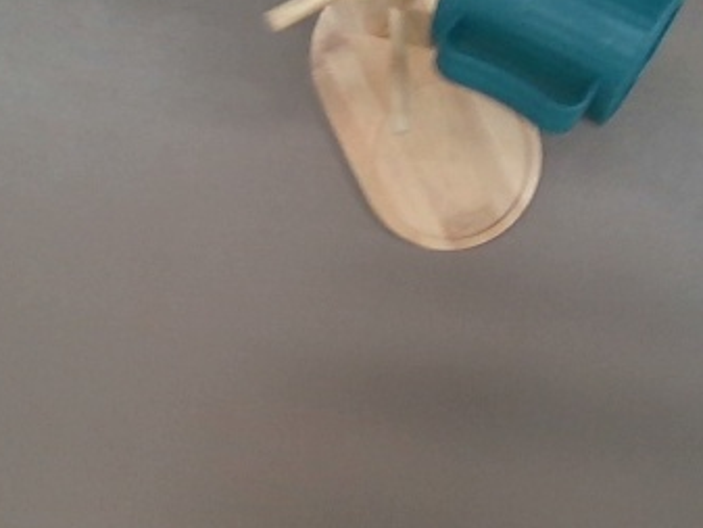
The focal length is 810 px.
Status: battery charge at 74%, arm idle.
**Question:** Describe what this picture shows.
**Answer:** A teal mug hangs beside a wooden stand with pegs and a rounded base, on a plain grey-brown surface.

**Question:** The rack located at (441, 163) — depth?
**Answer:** About 62 centimeters.

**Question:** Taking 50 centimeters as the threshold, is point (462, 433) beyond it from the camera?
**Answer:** Yes.

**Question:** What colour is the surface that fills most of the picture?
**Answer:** Greyish brown

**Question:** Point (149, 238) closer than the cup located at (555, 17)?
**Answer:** No.

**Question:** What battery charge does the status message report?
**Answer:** 74%

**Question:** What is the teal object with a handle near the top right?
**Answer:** It is a mug.

